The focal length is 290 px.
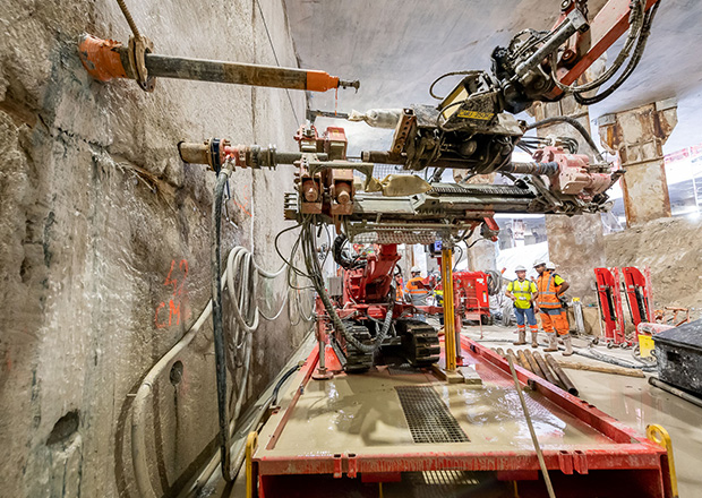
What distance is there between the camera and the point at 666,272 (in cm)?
820

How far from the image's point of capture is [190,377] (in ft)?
7.30

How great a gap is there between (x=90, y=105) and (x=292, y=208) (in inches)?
63.7

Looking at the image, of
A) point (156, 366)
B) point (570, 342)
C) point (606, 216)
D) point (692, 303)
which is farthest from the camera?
point (606, 216)

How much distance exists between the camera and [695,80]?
8359 millimetres

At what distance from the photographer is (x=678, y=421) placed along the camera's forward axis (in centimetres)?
322

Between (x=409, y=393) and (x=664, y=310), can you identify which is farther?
(x=664, y=310)

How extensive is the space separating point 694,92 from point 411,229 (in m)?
12.0

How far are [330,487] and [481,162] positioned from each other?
285 cm

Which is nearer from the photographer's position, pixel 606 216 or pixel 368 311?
pixel 368 311

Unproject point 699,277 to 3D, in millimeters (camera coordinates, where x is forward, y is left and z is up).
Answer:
(7734, -9161, -760)

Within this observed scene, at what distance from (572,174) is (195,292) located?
3.71 meters

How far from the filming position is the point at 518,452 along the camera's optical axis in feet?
5.89

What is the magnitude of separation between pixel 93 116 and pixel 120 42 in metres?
0.48

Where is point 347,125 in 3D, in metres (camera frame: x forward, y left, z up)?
(9.45, 0.13, 3.99)

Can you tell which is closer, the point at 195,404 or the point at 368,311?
the point at 195,404

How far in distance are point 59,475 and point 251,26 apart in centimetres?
461

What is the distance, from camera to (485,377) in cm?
350

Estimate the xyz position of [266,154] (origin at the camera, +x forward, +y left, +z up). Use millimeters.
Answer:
(2330, 669, 749)

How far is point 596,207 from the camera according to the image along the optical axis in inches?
129

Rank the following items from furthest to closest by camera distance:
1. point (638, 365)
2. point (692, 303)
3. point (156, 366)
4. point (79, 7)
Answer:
point (692, 303)
point (638, 365)
point (156, 366)
point (79, 7)

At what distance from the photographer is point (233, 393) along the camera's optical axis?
9.56 feet

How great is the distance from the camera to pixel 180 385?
209 cm
